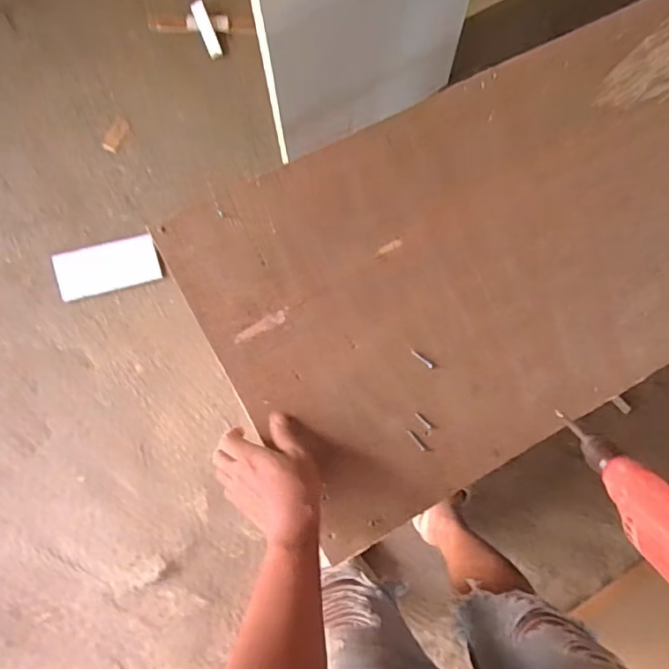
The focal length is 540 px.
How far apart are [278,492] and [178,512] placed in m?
0.731

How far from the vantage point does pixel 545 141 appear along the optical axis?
0.742 m

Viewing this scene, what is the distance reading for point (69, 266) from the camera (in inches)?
47.80

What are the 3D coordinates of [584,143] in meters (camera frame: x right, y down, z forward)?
(0.348, -0.266, 0.748)

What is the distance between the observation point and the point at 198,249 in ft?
2.157

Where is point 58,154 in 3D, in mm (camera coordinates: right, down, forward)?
(-615, -403, 1222)

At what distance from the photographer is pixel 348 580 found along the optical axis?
2.372 ft

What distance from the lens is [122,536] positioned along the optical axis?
1205mm

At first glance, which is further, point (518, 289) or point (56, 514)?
point (56, 514)

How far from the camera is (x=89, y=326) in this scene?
48.20 inches

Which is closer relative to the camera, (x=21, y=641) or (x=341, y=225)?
(x=341, y=225)

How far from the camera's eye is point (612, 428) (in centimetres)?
138.5

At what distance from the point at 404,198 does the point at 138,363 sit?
0.782 metres

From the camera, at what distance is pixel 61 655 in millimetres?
1217

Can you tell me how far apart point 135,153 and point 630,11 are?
3.342ft

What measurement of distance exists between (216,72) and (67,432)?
90.9 centimetres

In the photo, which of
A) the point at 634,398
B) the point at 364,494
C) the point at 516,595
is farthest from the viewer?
the point at 634,398

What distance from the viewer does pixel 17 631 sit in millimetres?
1194

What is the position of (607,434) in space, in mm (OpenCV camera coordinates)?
(706, 259, 1387)

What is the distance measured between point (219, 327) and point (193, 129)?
32.35 inches

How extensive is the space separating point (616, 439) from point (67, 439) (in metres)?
1.327

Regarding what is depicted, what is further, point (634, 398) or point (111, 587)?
point (634, 398)

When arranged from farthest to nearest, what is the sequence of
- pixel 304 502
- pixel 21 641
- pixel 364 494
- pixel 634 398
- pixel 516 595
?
pixel 634 398
pixel 21 641
pixel 516 595
pixel 364 494
pixel 304 502
